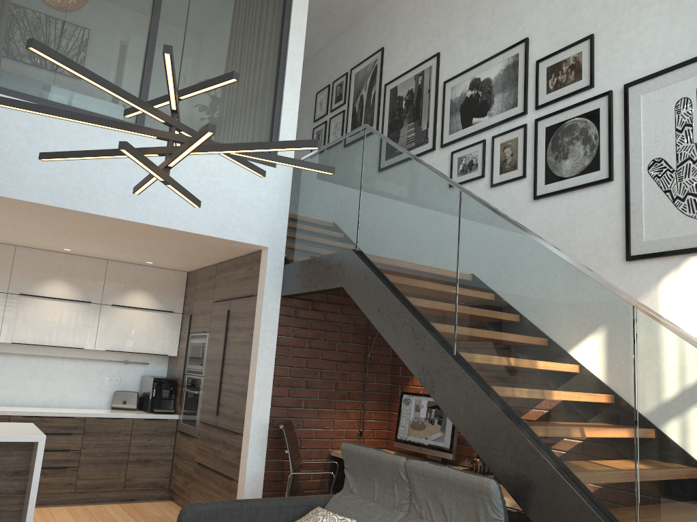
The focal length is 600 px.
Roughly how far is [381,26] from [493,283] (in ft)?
15.0

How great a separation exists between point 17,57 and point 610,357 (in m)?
4.24

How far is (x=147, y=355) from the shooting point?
677 centimetres

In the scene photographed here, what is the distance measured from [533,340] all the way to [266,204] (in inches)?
114

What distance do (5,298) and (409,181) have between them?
4239mm

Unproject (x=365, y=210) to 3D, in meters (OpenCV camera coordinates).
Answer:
(0.12, -0.36, 4.28)

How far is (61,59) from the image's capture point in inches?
65.9

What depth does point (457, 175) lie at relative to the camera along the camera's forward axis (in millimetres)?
5254

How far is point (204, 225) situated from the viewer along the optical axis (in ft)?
15.7

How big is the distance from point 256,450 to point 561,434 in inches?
112

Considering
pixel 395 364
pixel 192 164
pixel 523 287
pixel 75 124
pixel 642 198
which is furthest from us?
pixel 395 364

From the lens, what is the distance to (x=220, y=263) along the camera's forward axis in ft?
19.7

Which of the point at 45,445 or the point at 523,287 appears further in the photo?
the point at 45,445

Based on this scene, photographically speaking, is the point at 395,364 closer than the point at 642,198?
No

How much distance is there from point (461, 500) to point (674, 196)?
7.18ft

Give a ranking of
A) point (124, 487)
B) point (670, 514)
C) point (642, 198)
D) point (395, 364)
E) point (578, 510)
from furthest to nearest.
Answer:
point (124, 487)
point (395, 364)
point (642, 198)
point (578, 510)
point (670, 514)

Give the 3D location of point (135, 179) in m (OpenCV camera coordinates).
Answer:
(-1.61, -0.61, 4.54)

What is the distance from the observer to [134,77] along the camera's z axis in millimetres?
4674

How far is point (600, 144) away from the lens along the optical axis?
160 inches

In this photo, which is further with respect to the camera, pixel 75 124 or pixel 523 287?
pixel 75 124

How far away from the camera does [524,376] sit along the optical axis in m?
2.87

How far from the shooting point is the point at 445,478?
9.60 feet

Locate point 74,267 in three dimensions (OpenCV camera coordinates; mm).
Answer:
(-2799, 66, 6167)
